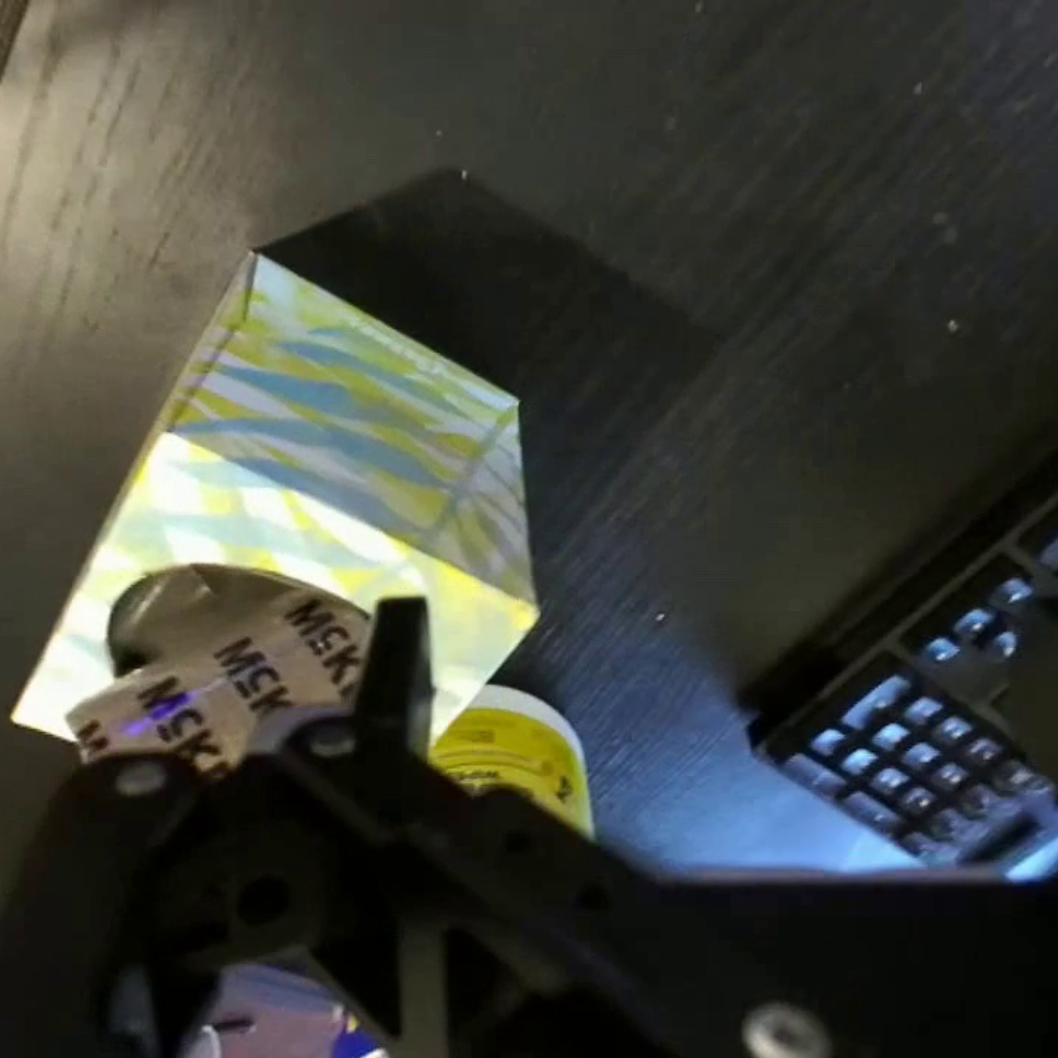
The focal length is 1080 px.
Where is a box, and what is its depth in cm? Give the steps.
Pixel: (332, 472)
Edge pixels: (128, 483), (495, 669)
Size in pixels = sqrt((495 - 128)^2 + (669 - 483)^2) = 411 px
Physical size ≈ 10.3 cm
Depth = focal length * physical size / size in pixels = 1080 * 10.3 / 411 = 27.1 cm
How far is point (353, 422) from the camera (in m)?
0.295
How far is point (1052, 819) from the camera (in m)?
0.459
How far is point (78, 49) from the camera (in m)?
0.336
